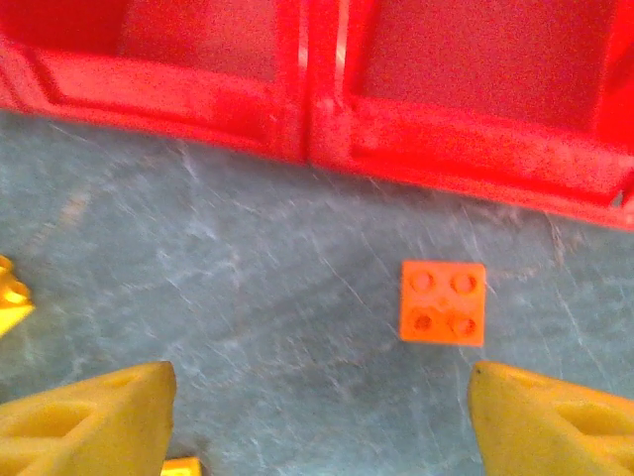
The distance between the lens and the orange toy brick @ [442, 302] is 6.0 in.
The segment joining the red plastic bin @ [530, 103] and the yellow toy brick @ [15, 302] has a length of 9.6 in.
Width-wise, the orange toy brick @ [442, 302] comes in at 1.2 in.
